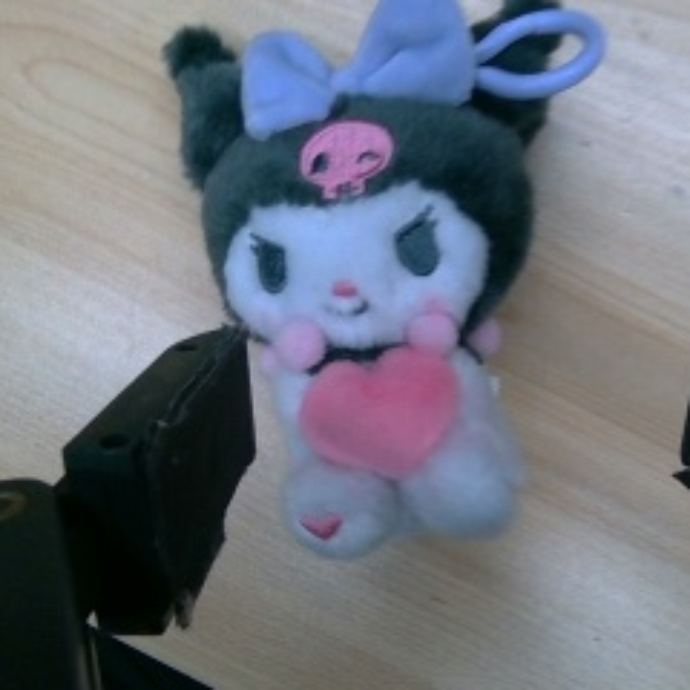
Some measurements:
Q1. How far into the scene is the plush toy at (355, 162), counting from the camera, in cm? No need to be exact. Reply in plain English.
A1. Along the camera's viewing axis, the plush toy at (355, 162) is 12 cm out.

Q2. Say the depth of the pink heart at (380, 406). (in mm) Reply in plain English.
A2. Looking through the camera, the pink heart at (380, 406) is about 119 mm away.

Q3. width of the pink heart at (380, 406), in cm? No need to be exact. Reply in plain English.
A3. Width-wise, the pink heart at (380, 406) comes in at 3 cm.

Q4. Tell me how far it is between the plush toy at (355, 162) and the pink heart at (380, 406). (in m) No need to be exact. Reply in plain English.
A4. The plush toy at (355, 162) and the pink heart at (380, 406) are 0.05 m apart.

